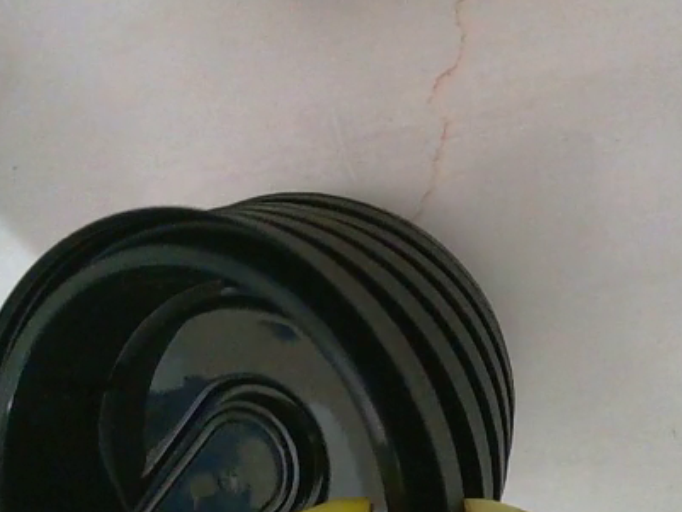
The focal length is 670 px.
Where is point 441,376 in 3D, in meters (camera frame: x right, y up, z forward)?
(0.015, -0.018, 0.100)

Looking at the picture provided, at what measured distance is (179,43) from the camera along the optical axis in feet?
0.58

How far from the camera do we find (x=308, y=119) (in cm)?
16.8

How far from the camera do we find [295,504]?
0.399 feet

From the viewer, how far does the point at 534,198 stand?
0.15m

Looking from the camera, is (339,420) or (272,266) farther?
(339,420)

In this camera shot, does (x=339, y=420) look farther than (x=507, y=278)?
No

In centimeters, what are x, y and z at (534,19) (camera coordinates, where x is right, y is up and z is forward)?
(4.4, 5.4, 15.1)

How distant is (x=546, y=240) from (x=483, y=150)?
26mm

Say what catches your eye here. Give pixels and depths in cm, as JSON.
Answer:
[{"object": "top lid", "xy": [206, 444], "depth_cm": 12.9}]

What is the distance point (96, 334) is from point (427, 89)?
91mm

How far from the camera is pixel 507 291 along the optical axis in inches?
6.26

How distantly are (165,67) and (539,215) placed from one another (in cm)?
10.1

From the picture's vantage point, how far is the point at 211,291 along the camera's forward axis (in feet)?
0.41

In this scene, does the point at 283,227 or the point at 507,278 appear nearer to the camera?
the point at 283,227

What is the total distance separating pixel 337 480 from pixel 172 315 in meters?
0.04

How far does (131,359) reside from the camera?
0.13 metres

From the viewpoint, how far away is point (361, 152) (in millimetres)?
166
